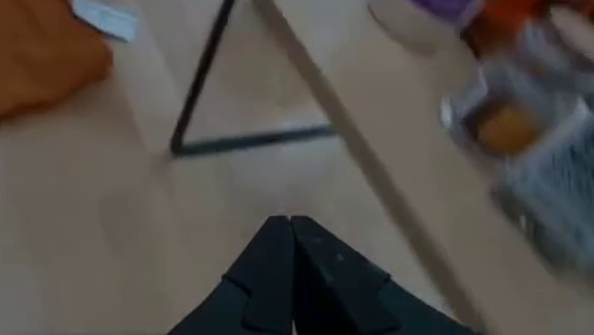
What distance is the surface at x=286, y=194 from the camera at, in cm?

Somewhere near 36.0cm.

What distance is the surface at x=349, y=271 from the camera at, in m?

Estimated at 0.078m.

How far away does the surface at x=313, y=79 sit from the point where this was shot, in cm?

Somewhere near 21.2cm.

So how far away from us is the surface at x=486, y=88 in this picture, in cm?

20.7cm or so.

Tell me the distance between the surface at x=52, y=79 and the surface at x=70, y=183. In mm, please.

About 77mm, straight-line.

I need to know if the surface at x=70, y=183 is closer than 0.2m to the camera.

no

